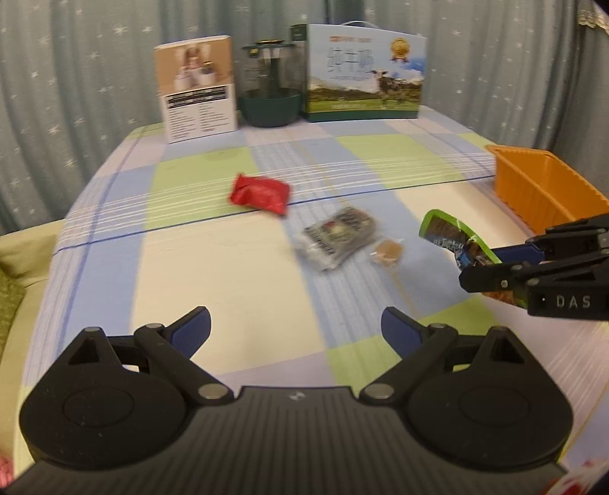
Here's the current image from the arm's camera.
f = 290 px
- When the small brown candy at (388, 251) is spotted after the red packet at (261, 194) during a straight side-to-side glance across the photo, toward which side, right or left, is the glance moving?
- right
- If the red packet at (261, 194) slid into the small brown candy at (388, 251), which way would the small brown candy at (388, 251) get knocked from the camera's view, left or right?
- right
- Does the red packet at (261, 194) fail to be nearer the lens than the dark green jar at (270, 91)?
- no
